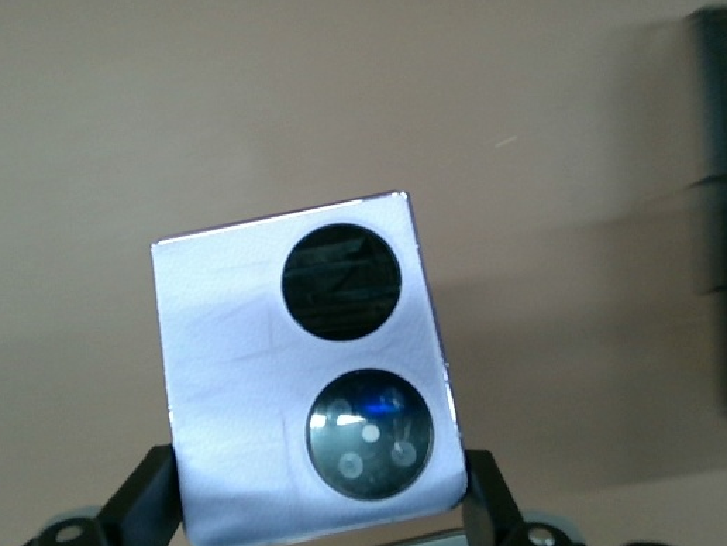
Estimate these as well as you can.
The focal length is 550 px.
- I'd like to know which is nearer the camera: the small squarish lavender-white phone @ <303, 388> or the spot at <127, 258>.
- The small squarish lavender-white phone @ <303, 388>.
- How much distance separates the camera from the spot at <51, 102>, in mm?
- 391 mm.
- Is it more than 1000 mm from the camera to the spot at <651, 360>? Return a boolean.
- False
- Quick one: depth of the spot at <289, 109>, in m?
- 0.406 m.
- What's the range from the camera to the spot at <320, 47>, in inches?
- 16.0 in.
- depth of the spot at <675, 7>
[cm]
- 43.1 cm.
